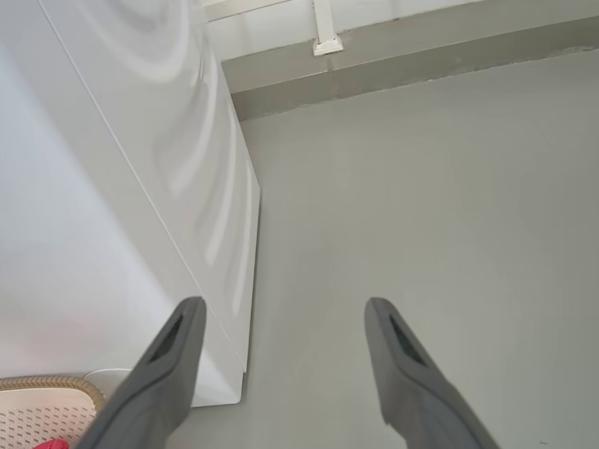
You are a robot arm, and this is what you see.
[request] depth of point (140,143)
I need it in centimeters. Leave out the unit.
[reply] 29.9
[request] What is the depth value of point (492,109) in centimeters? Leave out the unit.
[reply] 82.0
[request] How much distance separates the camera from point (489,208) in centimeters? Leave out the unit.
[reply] 62.0
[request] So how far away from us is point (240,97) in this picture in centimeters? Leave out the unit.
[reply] 97.0
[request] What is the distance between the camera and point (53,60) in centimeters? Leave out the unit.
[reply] 21.6
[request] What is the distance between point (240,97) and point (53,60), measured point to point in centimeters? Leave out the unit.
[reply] 78.3
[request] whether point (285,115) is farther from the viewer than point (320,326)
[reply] yes
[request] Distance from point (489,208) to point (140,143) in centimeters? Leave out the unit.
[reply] 51.7
